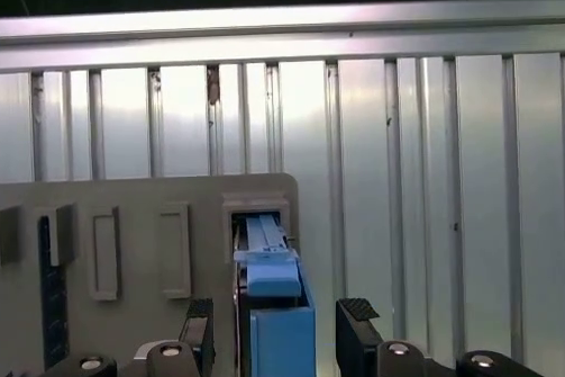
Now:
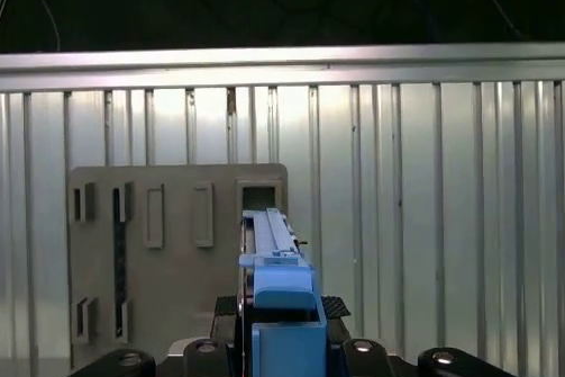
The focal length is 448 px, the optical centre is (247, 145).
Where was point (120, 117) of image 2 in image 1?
[55, 111]
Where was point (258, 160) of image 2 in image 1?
[254, 169]
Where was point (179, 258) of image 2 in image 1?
[141, 314]
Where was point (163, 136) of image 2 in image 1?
[116, 138]
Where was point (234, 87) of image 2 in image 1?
[217, 64]
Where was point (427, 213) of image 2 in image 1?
[497, 241]
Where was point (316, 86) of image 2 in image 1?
[335, 61]
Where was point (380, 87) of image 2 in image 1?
[426, 61]
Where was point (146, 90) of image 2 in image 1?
[91, 71]
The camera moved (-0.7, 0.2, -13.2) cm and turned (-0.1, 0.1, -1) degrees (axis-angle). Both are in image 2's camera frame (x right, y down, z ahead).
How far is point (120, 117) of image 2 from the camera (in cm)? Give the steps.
Same point in image 1: (55, 111)
Lens distortion: small
Without the rotation = (55, 111) rotated by (0.1, -0.1, 1) degrees = (55, 107)
Disparity in x = 55 − 120 = -65 px
Pixels from centre = 55 − 247 = -192 px
Depth = (focal length × move right − pixels from centre × move ahead) / disparity = (448 × (-0.7) − (-192) × (-13.2)) / (-65) = (-313.6 − 2534.4) / (-65) = -2848 / (-65) = 43.8 cm
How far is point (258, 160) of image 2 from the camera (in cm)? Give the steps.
Same point in image 1: (254, 169)
Lens distortion: small
Without the rotation = (254, 169) rotated by (0.1, -0.1, 1) degrees = (253, 168)
Disparity in y = 168 − 160 = 8 px, too small to triangulate
Depth ≈ 43.2 cm
